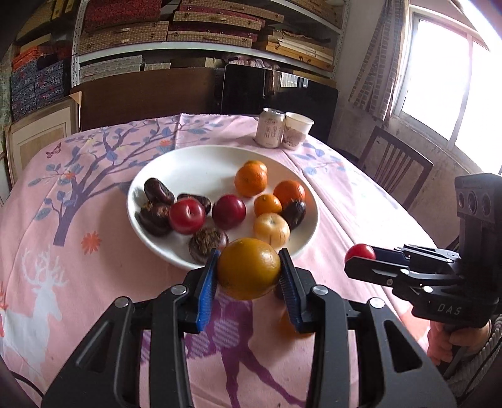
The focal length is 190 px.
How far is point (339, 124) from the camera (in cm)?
143.5
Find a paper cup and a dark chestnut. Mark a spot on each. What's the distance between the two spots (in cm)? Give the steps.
Paper cup: at (298, 125), depth ≈ 42.2 cm
Dark chestnut: at (208, 238), depth ≈ 18.4 cm
Gap across the image ≈ 27.6 cm
Depth gap = 42.2 - 18.4 = 23.8 cm
Total distance = sqrt(gap across the image^2 + depth gap^2) = sqrt(27.6^2 + 23.8^2) = 36.4 cm
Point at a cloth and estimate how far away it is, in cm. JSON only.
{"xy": [86, 243], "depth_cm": 17.6}
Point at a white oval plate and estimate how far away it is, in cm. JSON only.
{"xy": [203, 170], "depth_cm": 31.8}
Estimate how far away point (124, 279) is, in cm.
16.2
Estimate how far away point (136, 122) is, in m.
0.46
